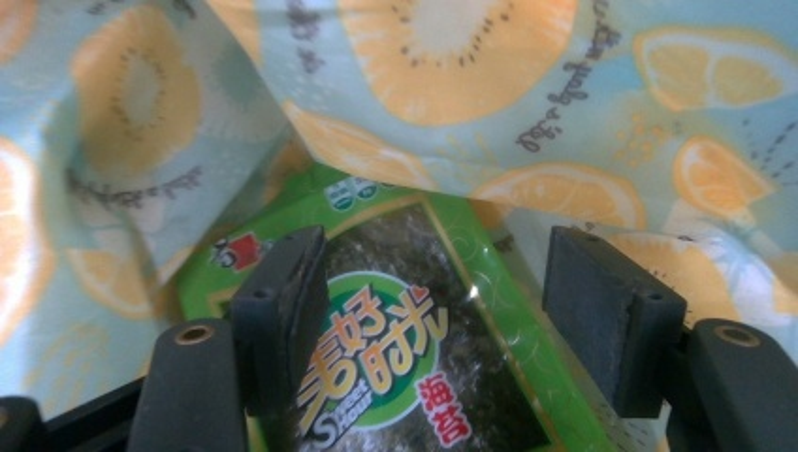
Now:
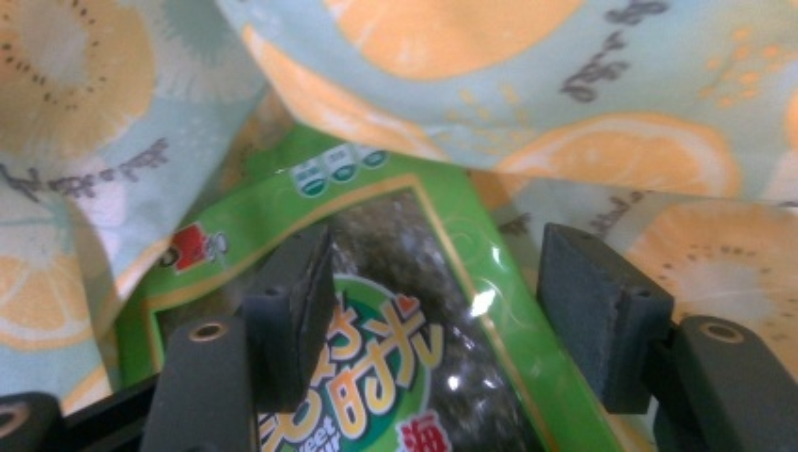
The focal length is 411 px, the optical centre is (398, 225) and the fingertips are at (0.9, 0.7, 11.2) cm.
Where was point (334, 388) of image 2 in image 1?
[365, 358]
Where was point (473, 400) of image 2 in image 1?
[471, 363]
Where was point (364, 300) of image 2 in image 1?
[386, 290]
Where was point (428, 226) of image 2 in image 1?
[434, 233]
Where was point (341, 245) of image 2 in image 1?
[366, 249]
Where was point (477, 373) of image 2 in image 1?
[473, 343]
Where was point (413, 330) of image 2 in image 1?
[425, 312]
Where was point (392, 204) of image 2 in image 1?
[405, 216]
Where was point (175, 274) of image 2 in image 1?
[235, 273]
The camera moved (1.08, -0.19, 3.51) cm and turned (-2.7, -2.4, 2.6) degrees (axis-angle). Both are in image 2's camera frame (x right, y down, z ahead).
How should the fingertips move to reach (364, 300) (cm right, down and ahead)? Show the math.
Same point in image 1: (386, 290)
Lens distortion: small
With the camera's turn undone = (386, 290) rotated by (2.7, 2.4, -2.6) degrees = (406, 270)
Parallax in x = 406 - 364 = 42 px
Pixels from centre = 406 - 398 = 8 px
Depth = (focal length · move right - pixels from centre · move ahead) / parallax = (411 · 1.08 - 8 · 3.51) / 42 = (443.88 - 28.08) / 42 = 415.8 / 42 = 9.9 cm
Right of the camera = (x - centre x) · depth / focal length = (364 - 398) · 9.9 / 411 = -0.8 cm
Down from the camera = (y - centre y) · depth / focal length = (300 - 225) · 9.9 / 411 = 1.8 cm
From the fingertips = (right, down, depth) - fingertips = (-0.8, 1.8, 9.9) - (0.9, 0.7, 11.2) = (-1.7, 1.1, -1.3) cm
Would the fingertips close on that exact spot? yes
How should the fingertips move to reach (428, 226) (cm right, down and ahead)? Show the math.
Same point in image 1: (434, 233)
Lens distortion: small
With the camera's turn undone = (434, 233) rotated by (2.7, 2.4, -2.6) degrees = (451, 212)
Parallax in x = 451 - 428 = 23 px
Pixels from centre = 451 - 398 = 53 px
Depth = (focal length · move right - pixels from centre · move ahead) / parallax = (411 · 1.08 - 53 · 3.51) / 23 = (443.88 - 186.03) / 23 = 257.85 / 23 = 11.2 cm
Right of the camera = (x - centre x) · depth / focal length = (428 - 398) · 11.2 / 411 = 0.8 cm
Down from the camera = (y - centre y) · depth / focal length = (226 - 225) · 11.2 / 411 = 0.0 cm
From the fingertips = (right, down, depth) - fingertips = (0.8, 0.0, 11.2) - (0.9, 0.7, 11.2) = (-0.1, -0.7, 0.0) cm
Would the fingertips close on that exact spot? yes
